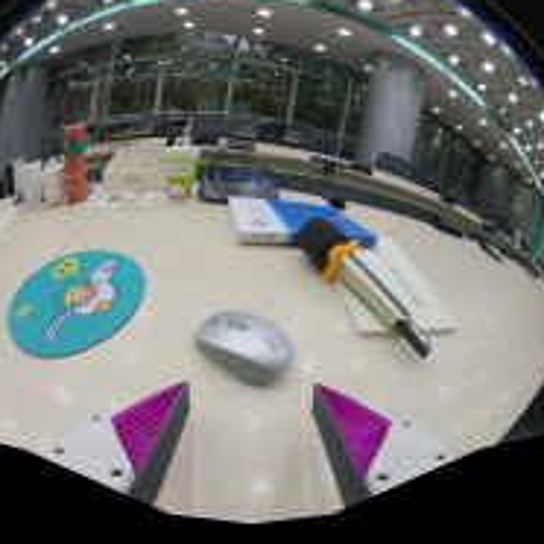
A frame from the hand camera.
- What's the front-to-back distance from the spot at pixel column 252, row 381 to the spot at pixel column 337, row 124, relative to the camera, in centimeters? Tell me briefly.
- Around 472.6 cm deeper.
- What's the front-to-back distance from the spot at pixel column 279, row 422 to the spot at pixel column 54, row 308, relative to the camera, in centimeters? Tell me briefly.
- Around 3.7 cm deeper.
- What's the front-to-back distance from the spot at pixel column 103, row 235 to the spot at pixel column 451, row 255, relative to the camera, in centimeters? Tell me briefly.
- Around 30.1 cm deeper.
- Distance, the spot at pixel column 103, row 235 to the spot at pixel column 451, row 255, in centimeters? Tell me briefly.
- Best guess: 96.7 cm.
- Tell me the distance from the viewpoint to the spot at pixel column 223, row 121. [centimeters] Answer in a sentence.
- It's 239.4 cm away.
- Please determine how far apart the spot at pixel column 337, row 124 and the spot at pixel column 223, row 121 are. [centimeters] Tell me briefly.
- Roughly 367.0 cm.
